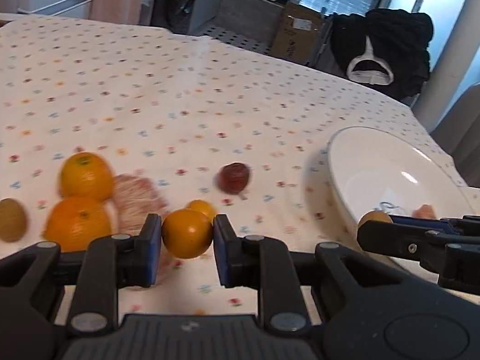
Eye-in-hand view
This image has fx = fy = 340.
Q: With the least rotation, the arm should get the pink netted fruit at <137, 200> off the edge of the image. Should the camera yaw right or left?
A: Right.
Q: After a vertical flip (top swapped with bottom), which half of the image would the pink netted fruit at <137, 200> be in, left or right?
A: Left.
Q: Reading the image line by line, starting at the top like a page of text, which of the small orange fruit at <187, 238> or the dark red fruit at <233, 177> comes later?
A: The small orange fruit.
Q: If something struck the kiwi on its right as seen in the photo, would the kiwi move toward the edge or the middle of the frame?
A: The edge.
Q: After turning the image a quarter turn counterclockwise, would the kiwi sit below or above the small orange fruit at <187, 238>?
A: Below.
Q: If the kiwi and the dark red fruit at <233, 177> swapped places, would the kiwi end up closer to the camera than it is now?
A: No.
